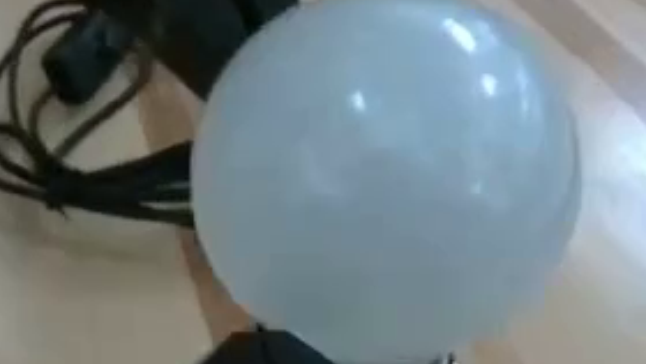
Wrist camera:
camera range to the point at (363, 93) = 11.5 centimeters.
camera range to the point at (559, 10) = 40.1 centimeters.
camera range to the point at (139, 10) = 15.8 centimeters.
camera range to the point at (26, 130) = 30.5 centimeters.
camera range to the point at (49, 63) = 31.9 centimeters.
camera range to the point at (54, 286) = 25.0 centimeters.
